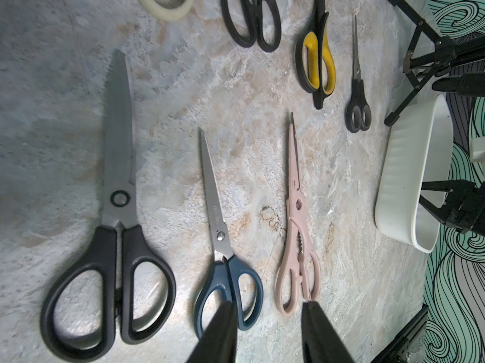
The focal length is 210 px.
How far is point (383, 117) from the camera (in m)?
0.36
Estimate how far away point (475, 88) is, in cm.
31.5
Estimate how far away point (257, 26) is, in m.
0.18
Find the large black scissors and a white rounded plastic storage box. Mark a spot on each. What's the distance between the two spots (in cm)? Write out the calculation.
Large black scissors: at (266, 46), depth ≈ 19.0 cm
White rounded plastic storage box: at (419, 147), depth ≈ 32.2 cm
Difference across the image ≈ 23.9 cm
Depth difference = 32.2 − 19.0 = 13.2 cm
Straight-line distance = √(difference across the image² + depth difference²) = √(23.9² + 13.2²) = 27.3 cm
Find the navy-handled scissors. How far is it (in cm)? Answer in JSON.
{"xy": [226, 270], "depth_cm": 18.1}
